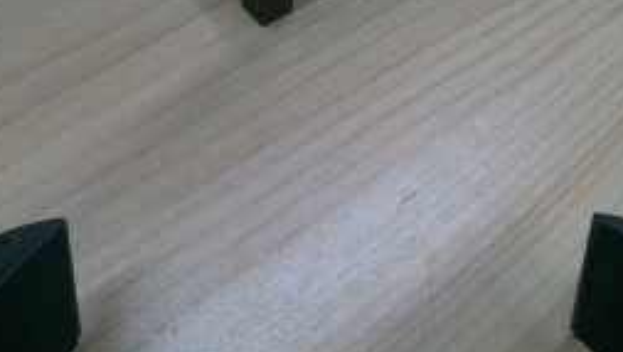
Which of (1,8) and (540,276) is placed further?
(1,8)

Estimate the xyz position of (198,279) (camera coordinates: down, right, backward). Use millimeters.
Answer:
(16, -18, -81)

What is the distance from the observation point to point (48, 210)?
85 mm

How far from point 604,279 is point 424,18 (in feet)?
0.21

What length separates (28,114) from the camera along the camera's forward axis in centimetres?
9.4

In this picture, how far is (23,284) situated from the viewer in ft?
0.17

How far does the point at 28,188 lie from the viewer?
0.283ft

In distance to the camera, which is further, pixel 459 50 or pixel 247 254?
pixel 459 50

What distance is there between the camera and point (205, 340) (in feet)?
0.25

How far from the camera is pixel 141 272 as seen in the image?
0.265ft

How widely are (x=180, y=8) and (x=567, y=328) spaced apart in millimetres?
91

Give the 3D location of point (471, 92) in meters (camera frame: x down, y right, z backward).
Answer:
(-0.016, 0.030, -0.104)

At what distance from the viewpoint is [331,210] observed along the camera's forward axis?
89mm

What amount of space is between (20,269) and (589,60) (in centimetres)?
10.7

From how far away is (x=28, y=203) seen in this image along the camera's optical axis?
0.279ft

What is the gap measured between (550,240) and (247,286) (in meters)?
0.05

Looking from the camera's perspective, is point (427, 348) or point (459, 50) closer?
point (427, 348)

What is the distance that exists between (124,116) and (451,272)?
6.2 centimetres

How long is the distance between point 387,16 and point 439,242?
50 millimetres

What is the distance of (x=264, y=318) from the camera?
0.259ft

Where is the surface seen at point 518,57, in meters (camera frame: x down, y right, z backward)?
(-0.023, 0.040, -0.109)
